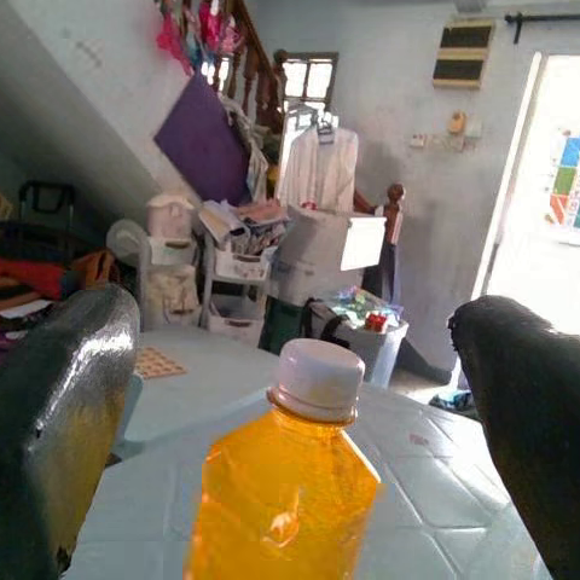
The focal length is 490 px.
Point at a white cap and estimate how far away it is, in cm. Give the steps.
Location: (320, 373)
Edges: (278, 370), (358, 390)
Size in pixels = √((358 - 278)² + (390 - 370)²) = 82 px
Real size ≈ 2.5 cm
Distance = focal length · real size / size in pixels = 490 · 2.5 / 82 = 14.9 cm
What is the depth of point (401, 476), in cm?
49.1
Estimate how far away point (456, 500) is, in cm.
46.5
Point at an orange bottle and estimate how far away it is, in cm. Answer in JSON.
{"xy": [288, 486], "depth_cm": 14.5}
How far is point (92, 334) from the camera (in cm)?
7.7
